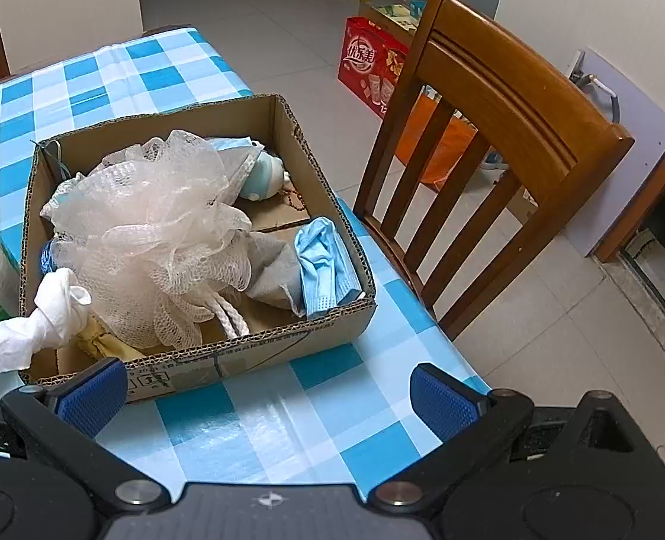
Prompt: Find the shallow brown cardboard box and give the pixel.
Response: column 286, row 117

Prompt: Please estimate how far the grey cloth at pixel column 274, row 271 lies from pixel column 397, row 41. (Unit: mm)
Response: ~1562 mm

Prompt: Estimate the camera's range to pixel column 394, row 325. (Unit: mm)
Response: ~370 mm

